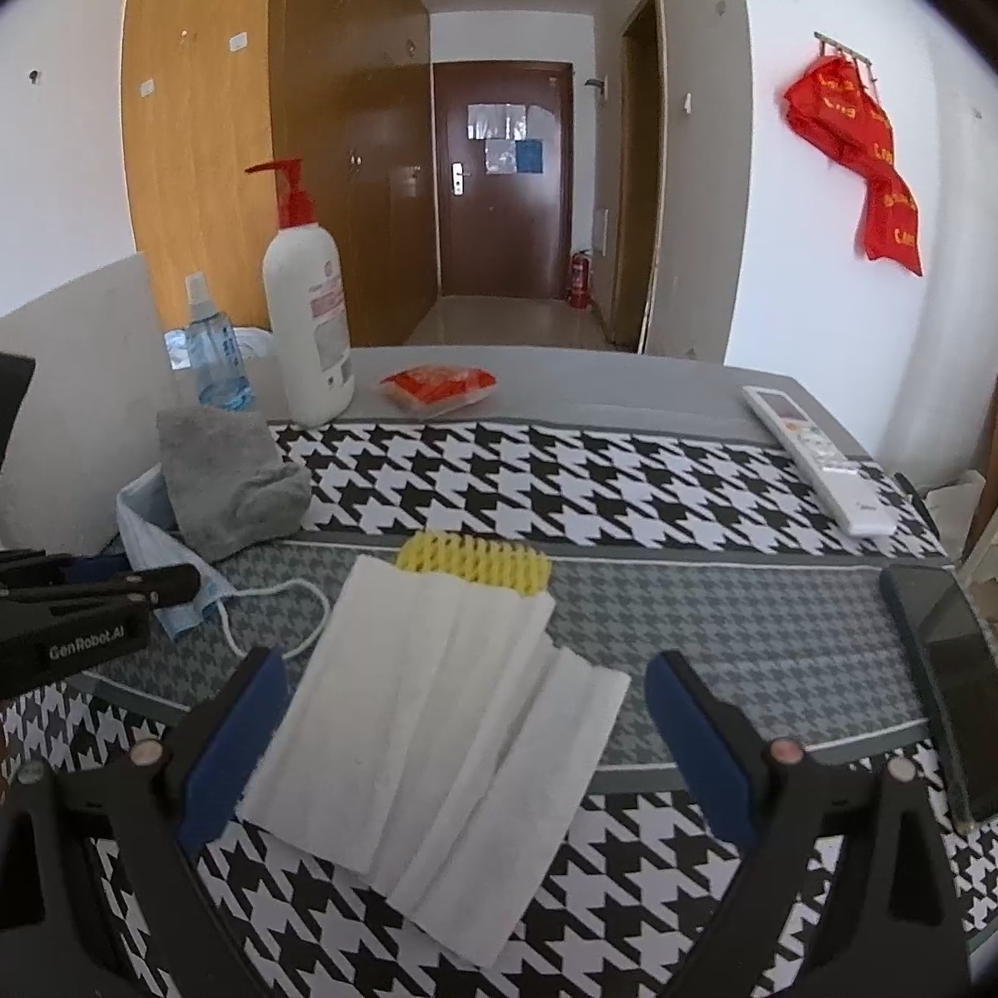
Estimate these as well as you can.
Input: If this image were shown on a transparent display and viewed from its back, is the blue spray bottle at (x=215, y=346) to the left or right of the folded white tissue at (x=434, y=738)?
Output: Right.
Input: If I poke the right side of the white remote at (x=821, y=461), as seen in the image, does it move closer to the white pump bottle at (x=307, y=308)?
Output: Yes.
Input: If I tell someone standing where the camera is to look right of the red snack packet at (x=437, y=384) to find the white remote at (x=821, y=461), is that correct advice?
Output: Yes.
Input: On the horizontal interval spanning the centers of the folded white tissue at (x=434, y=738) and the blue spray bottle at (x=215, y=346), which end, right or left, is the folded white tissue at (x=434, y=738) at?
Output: Right.
